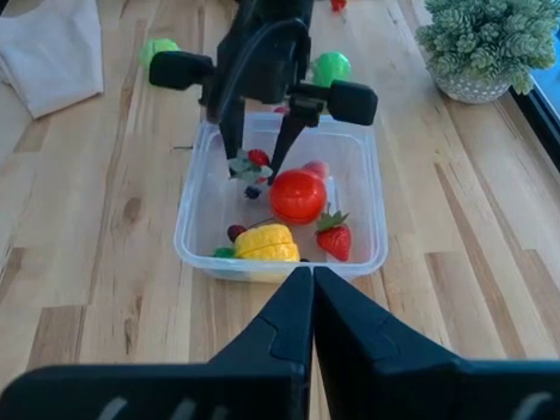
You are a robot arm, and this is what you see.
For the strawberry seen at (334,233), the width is 31 millimeters.
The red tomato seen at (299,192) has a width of 54 millimeters.
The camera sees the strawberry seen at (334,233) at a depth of 362 millimeters.
